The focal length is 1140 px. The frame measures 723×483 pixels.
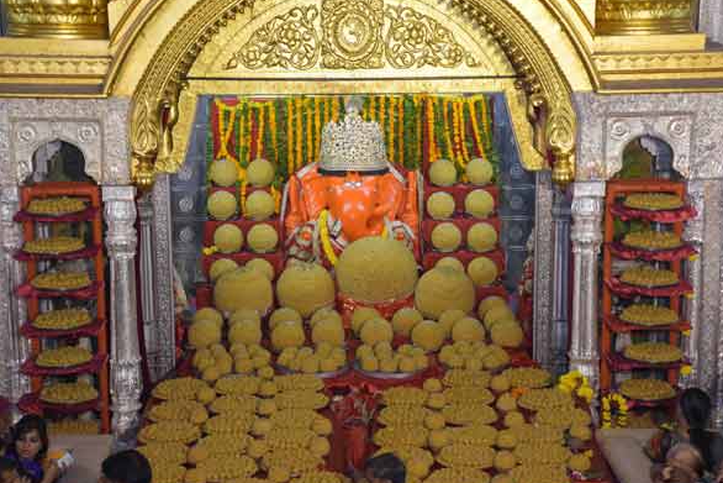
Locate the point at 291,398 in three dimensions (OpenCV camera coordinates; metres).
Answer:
(-0.46, 1.04, 7.63)

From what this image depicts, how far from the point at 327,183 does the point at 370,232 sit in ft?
1.70

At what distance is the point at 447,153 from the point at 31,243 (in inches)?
130

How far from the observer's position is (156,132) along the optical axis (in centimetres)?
768

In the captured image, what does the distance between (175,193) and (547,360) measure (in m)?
3.17

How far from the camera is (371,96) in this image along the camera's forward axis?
29.4ft

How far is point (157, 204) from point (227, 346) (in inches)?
47.8

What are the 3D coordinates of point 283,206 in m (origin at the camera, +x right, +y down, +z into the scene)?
(-0.62, -0.27, 9.07)

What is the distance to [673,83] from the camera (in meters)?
7.50

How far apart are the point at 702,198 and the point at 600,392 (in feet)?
4.93

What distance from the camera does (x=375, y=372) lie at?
8186 millimetres

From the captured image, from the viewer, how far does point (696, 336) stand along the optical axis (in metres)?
7.91

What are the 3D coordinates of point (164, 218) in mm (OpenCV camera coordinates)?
(-1512, -180, 8805)

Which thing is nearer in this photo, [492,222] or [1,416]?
[1,416]

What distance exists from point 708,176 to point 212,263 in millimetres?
3795

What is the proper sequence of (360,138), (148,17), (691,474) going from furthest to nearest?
(360,138), (148,17), (691,474)

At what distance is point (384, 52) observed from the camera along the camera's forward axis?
27.9 feet

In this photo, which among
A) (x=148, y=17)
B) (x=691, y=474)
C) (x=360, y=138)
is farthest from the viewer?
(x=360, y=138)

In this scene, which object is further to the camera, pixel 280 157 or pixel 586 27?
pixel 280 157

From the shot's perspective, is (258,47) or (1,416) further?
(258,47)

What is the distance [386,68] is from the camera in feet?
28.0

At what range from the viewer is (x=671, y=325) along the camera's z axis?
7.74 metres

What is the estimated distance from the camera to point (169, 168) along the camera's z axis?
27.6 feet
